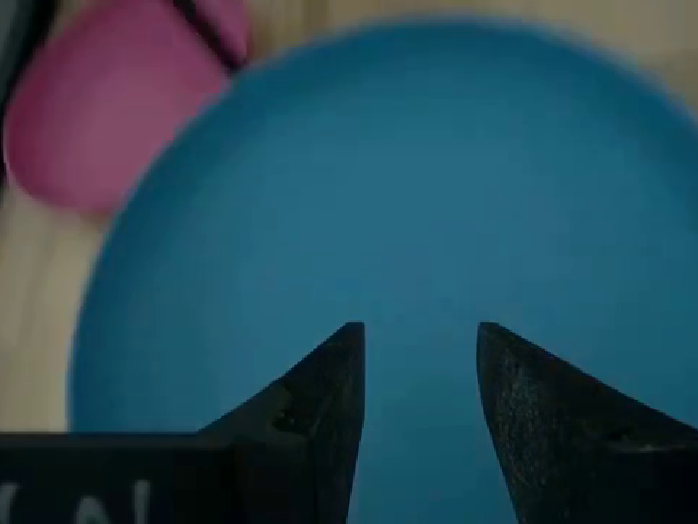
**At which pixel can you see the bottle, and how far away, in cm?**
Not in the image.

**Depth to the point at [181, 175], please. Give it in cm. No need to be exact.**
Approximately 19 cm.

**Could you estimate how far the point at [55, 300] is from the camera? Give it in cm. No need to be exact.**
Approximately 31 cm.

